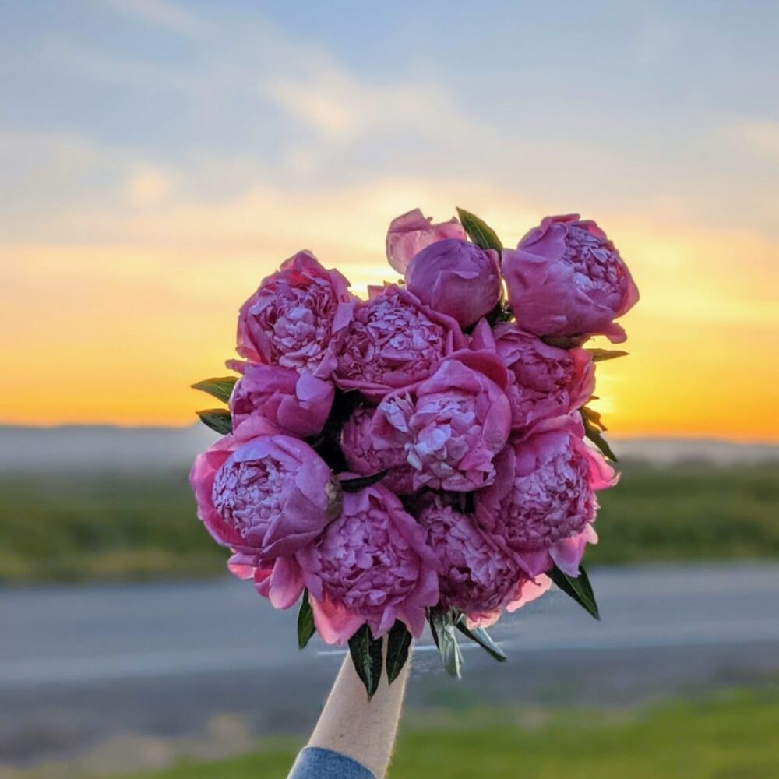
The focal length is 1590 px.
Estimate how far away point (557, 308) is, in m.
1.11
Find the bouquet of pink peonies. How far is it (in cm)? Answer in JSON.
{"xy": [416, 435], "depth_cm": 106.2}
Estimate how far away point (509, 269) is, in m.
1.11
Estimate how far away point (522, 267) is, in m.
1.11
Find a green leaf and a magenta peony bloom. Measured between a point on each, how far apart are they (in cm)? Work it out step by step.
Green leaf: at (367, 658), depth ≈ 114.0 cm
Magenta peony bloom: at (546, 495), depth ≈ 108.2 cm
Offset in the image plane ≈ 17.2 cm
Depth offset = 114.0 - 108.2 = 5.8 cm
Straight-line distance = √(offset in the image plane² + depth offset²) = √(17.2² + 5.8²) = 18.2 cm
